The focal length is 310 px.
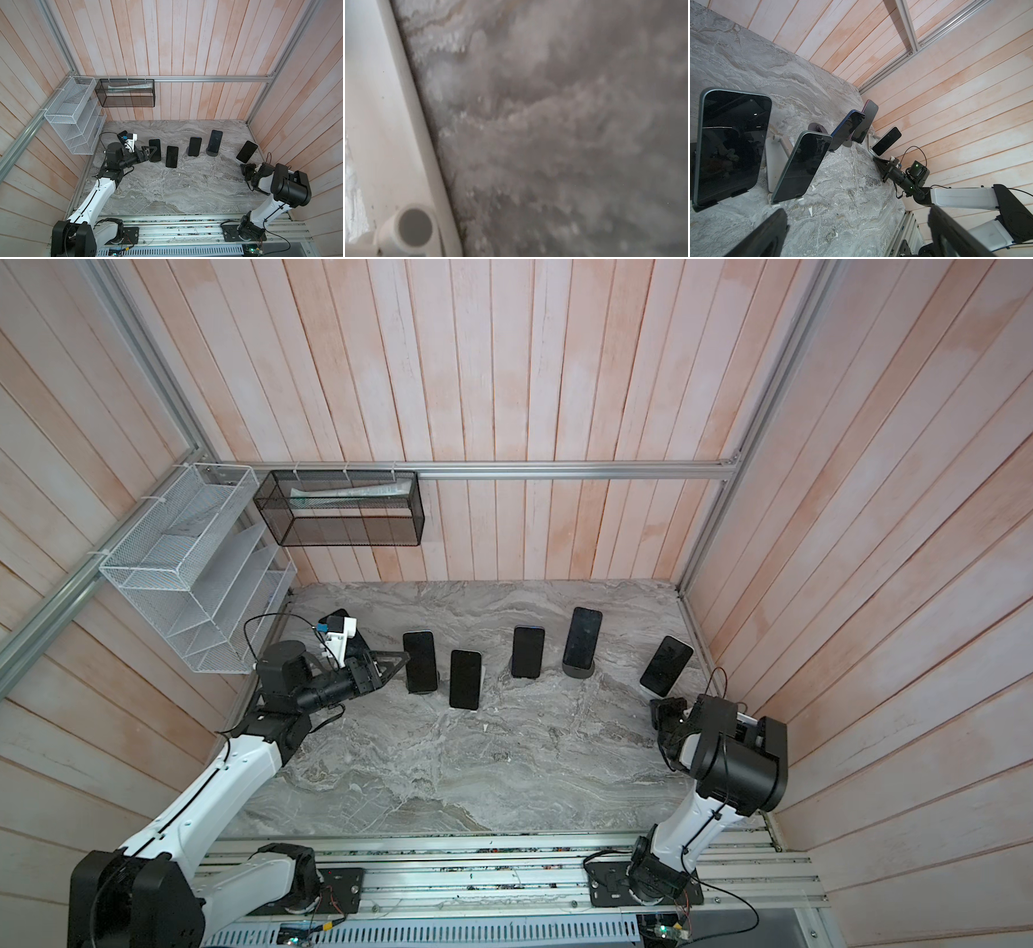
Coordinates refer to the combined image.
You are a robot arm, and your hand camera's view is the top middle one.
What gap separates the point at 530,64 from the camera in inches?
2.41

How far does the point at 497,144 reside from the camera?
70mm

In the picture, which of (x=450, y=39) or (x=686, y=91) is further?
(x=450, y=39)

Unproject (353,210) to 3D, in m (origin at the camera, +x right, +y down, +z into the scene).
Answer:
(-0.098, 0.046, 0.169)

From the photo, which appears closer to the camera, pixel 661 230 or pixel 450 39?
pixel 661 230

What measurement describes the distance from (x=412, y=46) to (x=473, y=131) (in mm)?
36

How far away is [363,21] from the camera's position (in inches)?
3.84

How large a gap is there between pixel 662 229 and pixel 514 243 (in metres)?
0.031

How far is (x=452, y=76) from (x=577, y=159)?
39 millimetres

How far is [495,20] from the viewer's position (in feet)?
0.216

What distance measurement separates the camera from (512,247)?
7.0 centimetres

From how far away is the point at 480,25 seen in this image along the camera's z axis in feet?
0.227

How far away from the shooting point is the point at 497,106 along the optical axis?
68 millimetres

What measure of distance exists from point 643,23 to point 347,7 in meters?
0.101

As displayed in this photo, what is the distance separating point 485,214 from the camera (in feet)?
0.246

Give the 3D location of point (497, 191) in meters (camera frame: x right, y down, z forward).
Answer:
(-0.005, 0.014, 0.071)

